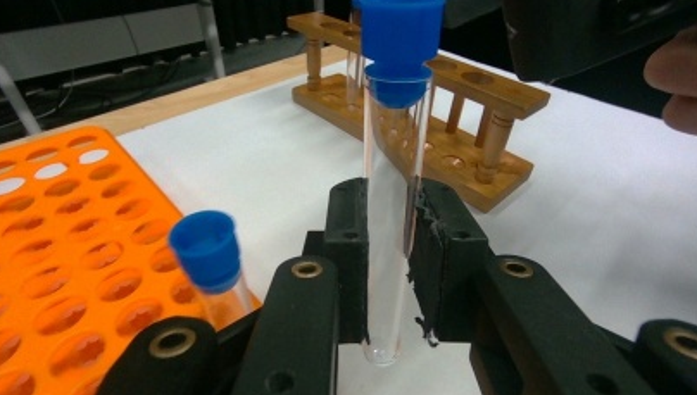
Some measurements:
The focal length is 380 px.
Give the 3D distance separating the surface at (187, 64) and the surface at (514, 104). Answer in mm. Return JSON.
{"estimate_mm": 2176}
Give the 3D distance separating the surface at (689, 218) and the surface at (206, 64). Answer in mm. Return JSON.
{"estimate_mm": 2191}
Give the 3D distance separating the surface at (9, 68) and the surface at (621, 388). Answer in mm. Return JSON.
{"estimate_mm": 1776}
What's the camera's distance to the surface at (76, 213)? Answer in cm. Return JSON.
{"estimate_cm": 19.8}
